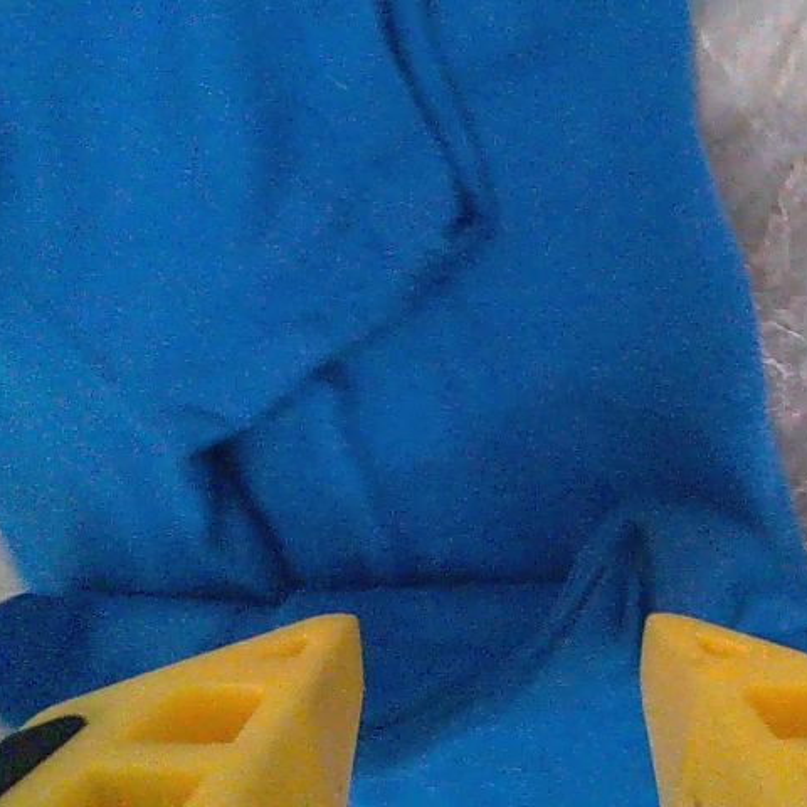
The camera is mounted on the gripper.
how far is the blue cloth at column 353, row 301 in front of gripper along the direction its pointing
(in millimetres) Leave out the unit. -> 78
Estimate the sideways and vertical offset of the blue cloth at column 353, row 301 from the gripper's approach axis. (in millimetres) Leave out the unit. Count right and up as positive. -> [-35, 26]
